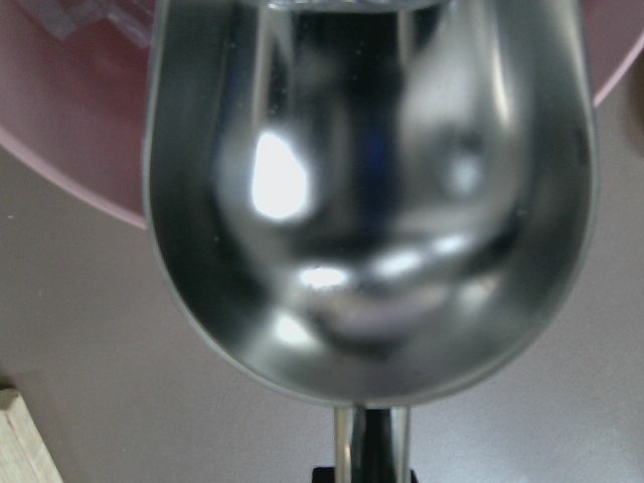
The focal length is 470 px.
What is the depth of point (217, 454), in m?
0.27
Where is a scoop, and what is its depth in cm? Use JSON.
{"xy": [369, 181], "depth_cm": 10.5}
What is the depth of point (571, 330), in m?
0.30
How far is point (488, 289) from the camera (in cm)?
11.1
